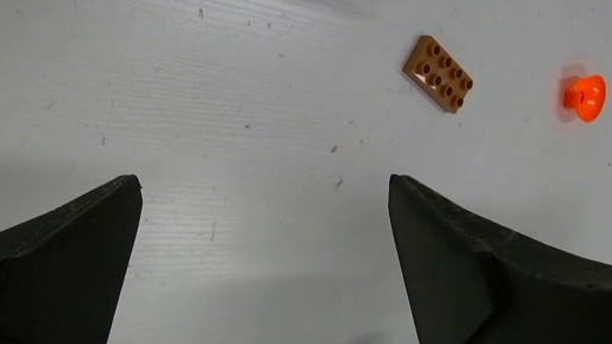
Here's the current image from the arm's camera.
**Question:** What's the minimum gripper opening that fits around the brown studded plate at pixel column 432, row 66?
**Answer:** Something like 3.4 cm.

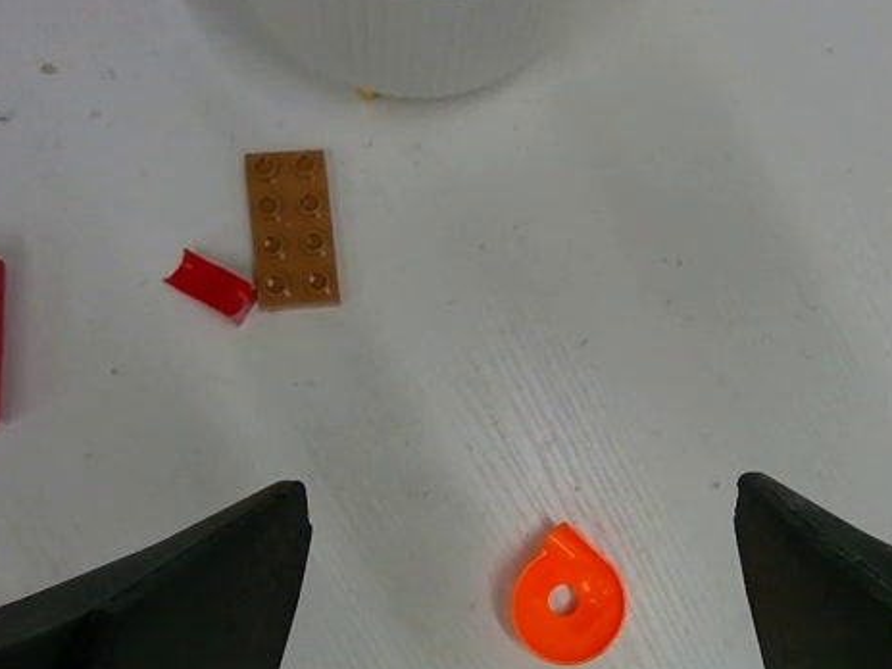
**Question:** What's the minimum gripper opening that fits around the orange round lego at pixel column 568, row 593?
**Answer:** Something like 4.6 cm.

